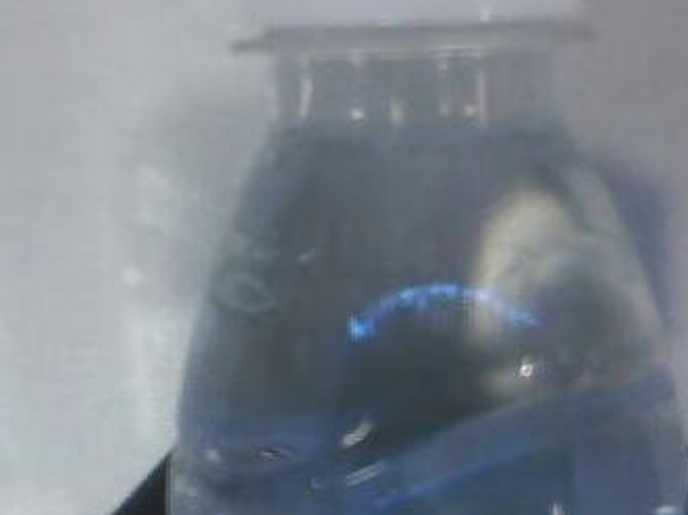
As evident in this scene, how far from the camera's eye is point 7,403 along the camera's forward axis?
0.442ft

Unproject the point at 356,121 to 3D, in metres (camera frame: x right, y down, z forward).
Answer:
(0.001, -0.015, 0.113)

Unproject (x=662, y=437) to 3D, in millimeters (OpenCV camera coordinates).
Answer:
(36, 20, 113)

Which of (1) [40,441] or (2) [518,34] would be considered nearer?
(2) [518,34]

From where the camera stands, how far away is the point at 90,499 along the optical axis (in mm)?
137

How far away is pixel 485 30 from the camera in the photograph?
113 millimetres

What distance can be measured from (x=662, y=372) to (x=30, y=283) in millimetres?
78

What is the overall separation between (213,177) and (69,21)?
2.5 cm

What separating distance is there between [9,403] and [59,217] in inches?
1.01

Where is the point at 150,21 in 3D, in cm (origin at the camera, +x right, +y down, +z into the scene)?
(-2.3, -2.8, 12.2)

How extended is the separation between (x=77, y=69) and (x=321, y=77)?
1.20 inches

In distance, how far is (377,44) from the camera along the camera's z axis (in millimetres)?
112

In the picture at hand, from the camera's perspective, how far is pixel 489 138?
0.372ft

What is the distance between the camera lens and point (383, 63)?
0.11 metres

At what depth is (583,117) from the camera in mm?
121

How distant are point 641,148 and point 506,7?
0.02 m

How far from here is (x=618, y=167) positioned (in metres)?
0.12

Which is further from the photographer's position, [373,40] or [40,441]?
[40,441]

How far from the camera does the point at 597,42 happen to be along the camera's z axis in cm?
11.9

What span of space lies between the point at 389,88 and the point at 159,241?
3.6 centimetres
